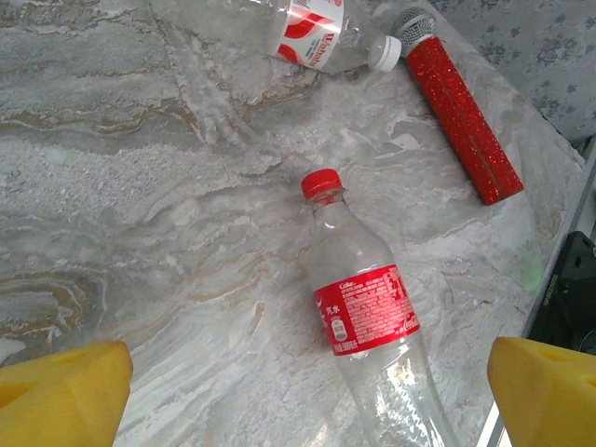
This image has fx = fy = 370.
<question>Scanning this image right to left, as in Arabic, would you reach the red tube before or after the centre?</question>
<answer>before</answer>
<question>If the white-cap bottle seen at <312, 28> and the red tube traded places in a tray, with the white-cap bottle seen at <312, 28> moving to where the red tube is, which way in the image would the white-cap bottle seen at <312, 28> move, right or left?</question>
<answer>right</answer>
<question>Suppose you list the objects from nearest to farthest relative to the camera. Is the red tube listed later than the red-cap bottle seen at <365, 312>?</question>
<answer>yes</answer>
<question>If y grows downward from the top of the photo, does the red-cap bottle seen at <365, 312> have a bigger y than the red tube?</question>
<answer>yes</answer>
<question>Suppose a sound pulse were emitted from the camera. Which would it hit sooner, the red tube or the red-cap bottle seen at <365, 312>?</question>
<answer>the red-cap bottle</answer>
